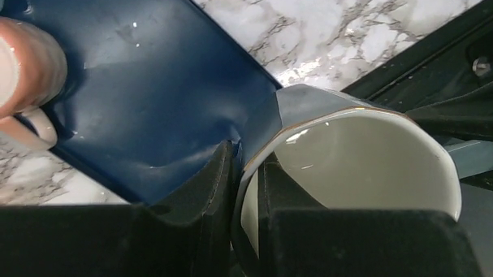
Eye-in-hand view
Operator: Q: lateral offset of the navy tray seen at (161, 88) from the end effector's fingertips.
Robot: 4.1 in to the left
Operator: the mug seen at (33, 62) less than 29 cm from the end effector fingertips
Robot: yep
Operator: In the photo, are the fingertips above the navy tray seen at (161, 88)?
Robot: nope
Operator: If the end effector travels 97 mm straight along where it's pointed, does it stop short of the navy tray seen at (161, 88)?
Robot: yep
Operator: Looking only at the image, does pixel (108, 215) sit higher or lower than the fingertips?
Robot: lower
